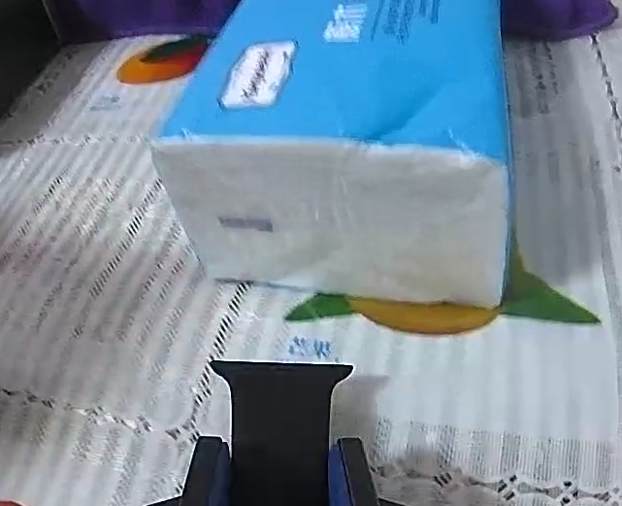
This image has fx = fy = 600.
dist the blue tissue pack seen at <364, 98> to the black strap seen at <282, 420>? 7.7 cm
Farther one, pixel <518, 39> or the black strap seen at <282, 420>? pixel <518, 39>
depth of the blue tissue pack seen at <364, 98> 13.8 cm
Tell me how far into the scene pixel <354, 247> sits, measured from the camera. 15.6 cm
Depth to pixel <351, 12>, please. 16.4 cm
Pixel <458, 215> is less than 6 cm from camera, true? no
